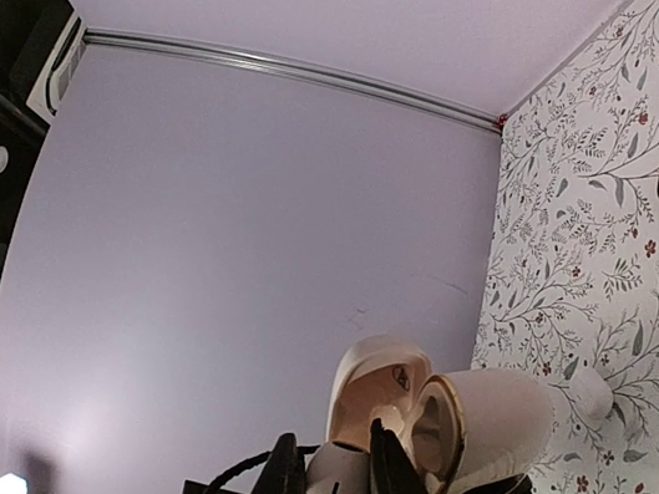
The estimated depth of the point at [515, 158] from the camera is 70.1 cm.
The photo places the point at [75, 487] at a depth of 65.6 cm.
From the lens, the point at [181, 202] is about 77.1 cm away.
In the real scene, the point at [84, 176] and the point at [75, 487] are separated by 63.5 cm, point to point.
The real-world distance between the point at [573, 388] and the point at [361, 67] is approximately 67.4 cm.
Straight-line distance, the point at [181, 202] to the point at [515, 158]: 62.1 cm.
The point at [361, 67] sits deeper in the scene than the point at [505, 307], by 15.7 cm.
